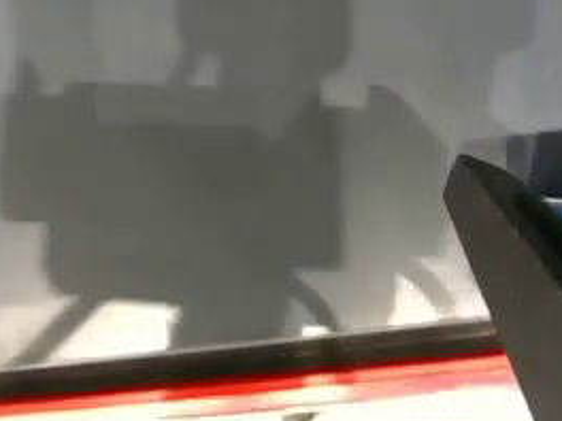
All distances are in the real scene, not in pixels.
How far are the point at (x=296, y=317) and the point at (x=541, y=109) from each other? 8.0 centimeters
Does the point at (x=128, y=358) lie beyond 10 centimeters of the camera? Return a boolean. true
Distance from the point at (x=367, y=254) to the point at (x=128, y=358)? 6.9 centimeters
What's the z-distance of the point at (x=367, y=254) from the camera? 18.7 centimeters
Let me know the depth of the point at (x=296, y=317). 18.7 centimeters
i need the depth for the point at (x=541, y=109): 19.0 centimeters
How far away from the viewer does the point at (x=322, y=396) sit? 18.8 centimeters
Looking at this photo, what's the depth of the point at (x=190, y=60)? 18.3 centimeters
